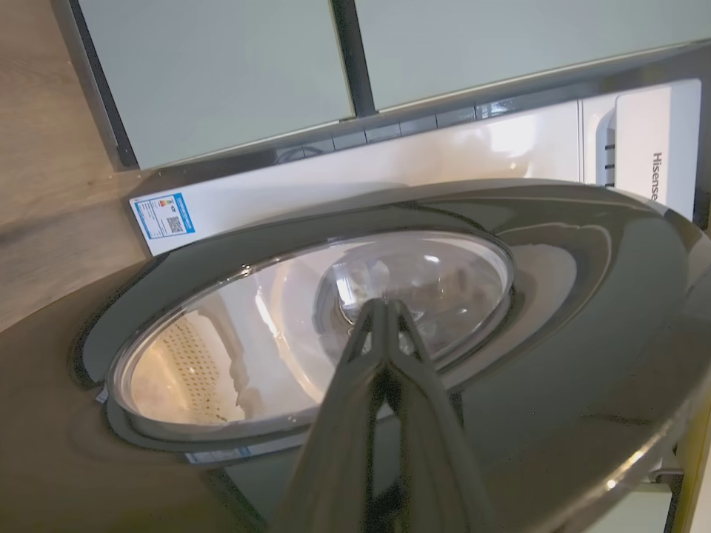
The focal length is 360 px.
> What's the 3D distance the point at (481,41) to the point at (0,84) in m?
0.648 m
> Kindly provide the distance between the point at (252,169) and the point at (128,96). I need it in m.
0.215 m
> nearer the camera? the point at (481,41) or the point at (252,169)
The point at (481,41)
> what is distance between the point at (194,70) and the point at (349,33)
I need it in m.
0.217 m
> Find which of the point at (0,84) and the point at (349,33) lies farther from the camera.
The point at (0,84)
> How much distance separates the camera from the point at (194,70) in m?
0.478 m
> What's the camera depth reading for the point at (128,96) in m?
0.532 m
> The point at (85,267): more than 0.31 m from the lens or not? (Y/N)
Y
